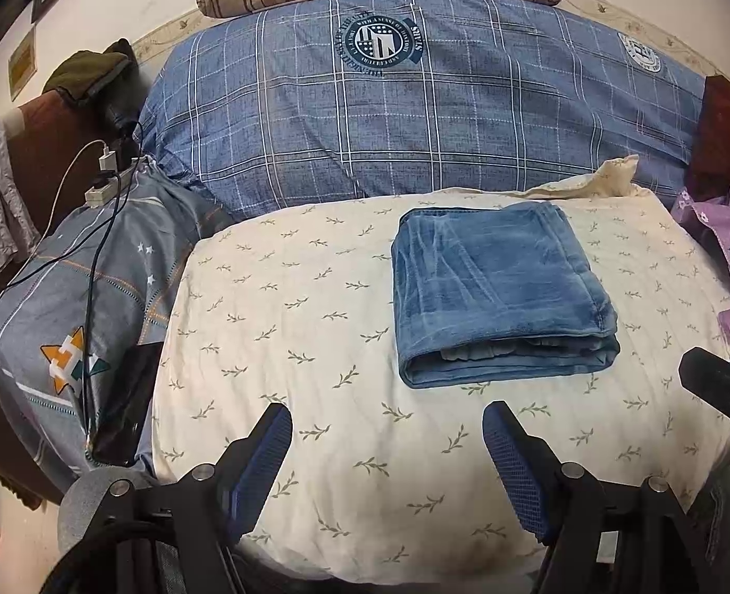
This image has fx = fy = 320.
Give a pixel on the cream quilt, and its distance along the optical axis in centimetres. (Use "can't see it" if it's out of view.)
(330, 330), 36.8 cm

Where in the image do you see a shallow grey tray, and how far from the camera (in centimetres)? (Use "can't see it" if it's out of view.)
can't see it

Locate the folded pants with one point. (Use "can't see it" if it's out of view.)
(502, 299)

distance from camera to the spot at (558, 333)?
24.8 cm.

